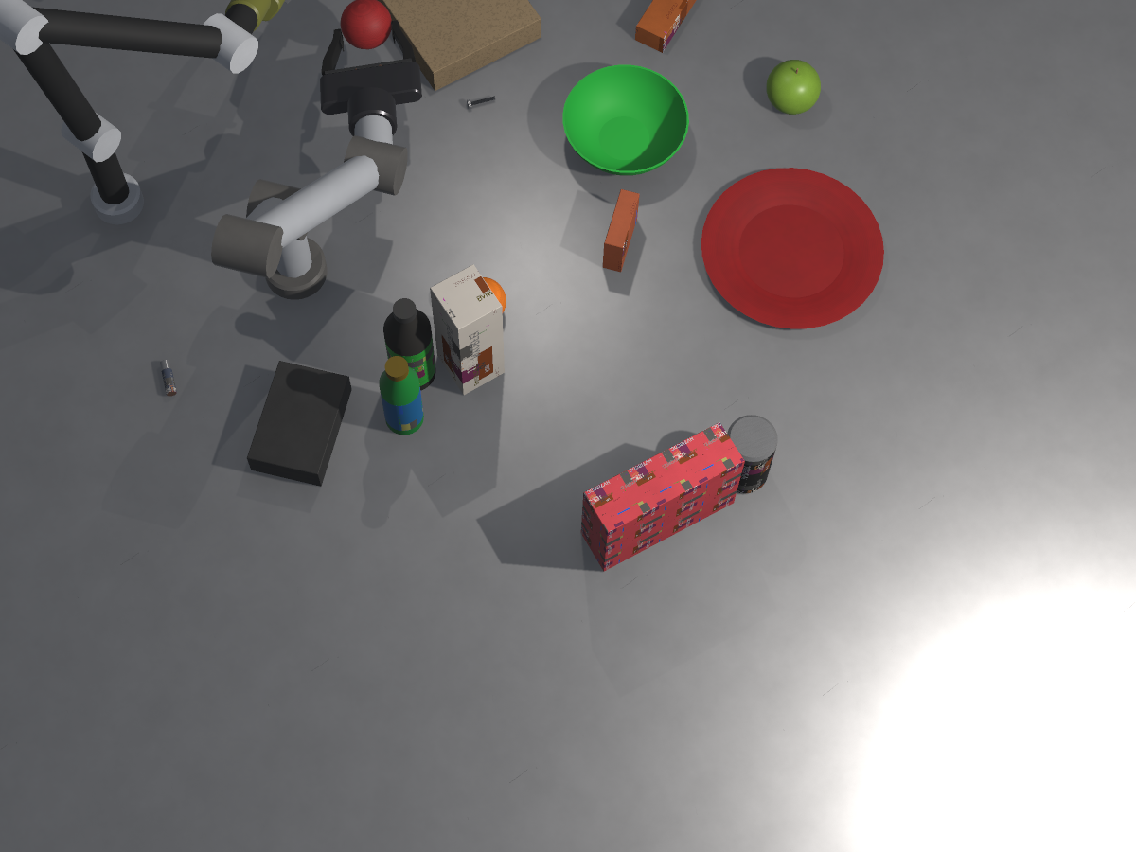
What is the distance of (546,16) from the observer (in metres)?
2.868

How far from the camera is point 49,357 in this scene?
263.4 cm

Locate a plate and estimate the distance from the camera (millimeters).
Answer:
(792, 248), 2714 millimeters

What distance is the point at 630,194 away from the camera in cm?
266.6

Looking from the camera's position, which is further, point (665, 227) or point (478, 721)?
point (665, 227)

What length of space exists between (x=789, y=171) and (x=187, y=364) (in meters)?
0.896

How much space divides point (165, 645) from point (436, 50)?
3.103ft

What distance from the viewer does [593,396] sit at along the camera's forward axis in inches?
103.27

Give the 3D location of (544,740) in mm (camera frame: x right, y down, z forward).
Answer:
(-30, 401, 2433)

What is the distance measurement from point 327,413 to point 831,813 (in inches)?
33.10

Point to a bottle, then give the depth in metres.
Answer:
[400, 397], 2.486 metres

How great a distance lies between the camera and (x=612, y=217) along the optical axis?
265.1 centimetres

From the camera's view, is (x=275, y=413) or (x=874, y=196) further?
(x=874, y=196)

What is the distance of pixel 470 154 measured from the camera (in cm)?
277.1

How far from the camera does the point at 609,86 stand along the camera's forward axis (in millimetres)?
2785

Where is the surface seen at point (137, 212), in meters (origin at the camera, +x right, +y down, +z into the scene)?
(-0.611, -0.303, 2.713)

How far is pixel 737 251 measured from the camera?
106.69 inches

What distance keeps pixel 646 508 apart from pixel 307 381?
51.0cm

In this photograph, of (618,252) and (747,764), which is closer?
(747,764)
